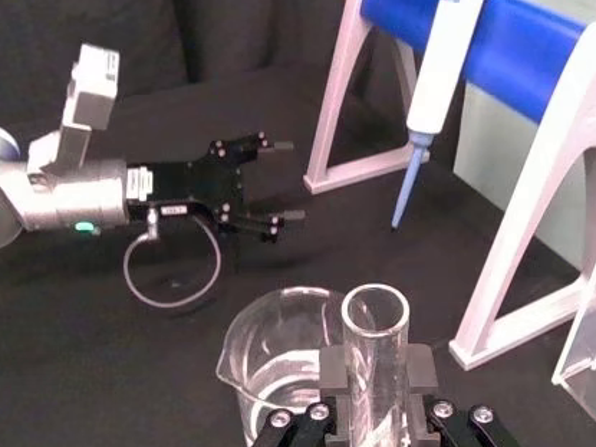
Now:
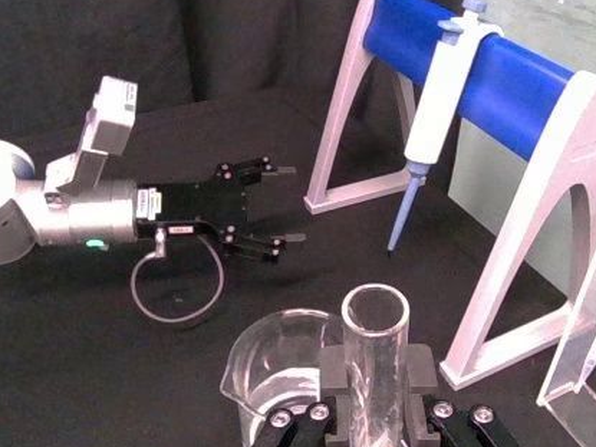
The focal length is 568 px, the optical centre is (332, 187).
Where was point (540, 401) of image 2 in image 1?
[556, 379]
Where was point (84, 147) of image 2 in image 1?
[65, 122]
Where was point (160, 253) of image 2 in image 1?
[152, 235]
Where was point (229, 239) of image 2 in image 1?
[224, 218]
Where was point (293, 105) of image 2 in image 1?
[291, 85]
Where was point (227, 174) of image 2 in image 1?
[221, 152]
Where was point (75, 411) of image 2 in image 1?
[69, 402]
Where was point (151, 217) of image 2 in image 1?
[142, 198]
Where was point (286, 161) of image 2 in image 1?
[283, 137]
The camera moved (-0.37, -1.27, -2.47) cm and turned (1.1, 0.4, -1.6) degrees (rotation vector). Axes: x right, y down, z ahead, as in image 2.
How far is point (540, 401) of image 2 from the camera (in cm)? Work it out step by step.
Match in image 1: (556, 379)
Lens distortion: small
Corrected for the turn = (556, 379) rotated by (-1.1, -0.4, 1.6) degrees = (547, 397)
Disparity in x = 547 - 540 = 7 px, too small to triangulate
Depth ≈ 47.8 cm
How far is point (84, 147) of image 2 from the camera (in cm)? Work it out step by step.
Match in image 1: (65, 122)
Lens distortion: small
Corrected for the turn = (65, 122) rotated by (-1.1, -0.4, 1.6) degrees = (62, 125)
Disparity in x = 62 - 84 = -22 px
Pixels from centre = 62 - 332 = -270 px
Depth = (focal length * move right - pixels from centre * move ahead) / disparity = (568 * (-0.37) - (-270) * (-2.47)) / (-22) = (-210.16 - 666.9) / (-22) = -877.06 / (-22) = 39.9 cm
